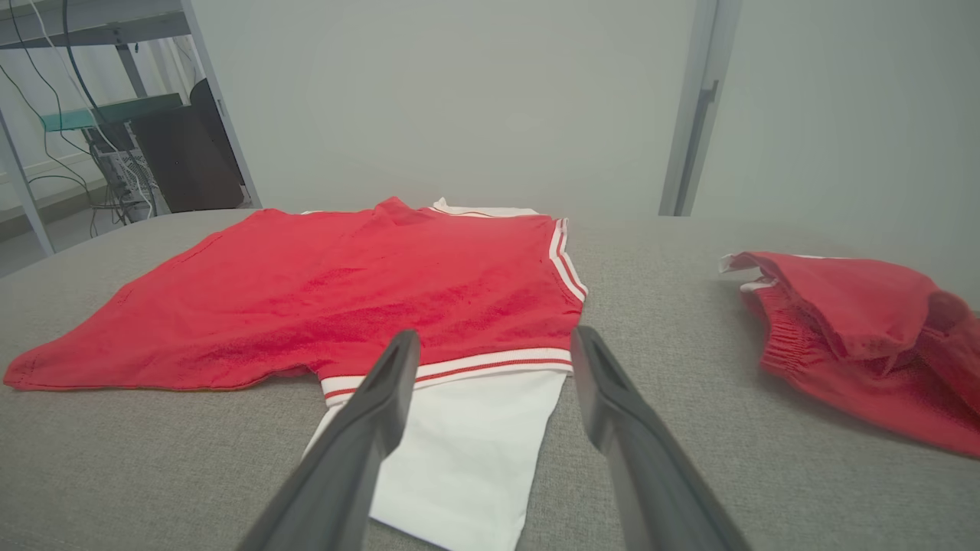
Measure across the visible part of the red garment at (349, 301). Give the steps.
Actual size ~ 44.0 cm
Edges: (79, 326), (579, 280)
Size in the image = sqrt((579 - 79)**2 + (326 - 280)**2) = 502 px
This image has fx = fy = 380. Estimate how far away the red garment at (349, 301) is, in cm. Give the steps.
Distance from the camera = focal length * actual size / size in the image = 380 * 44.0 / 502 = 33.3 cm
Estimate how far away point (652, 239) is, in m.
0.396
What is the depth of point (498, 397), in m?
0.232
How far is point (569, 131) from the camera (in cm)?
73.2
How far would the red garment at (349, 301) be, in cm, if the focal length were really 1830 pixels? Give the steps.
Distance from the camera = focal length * actual size / size in the image = 1830 * 44.0 / 502 = 160.4 cm
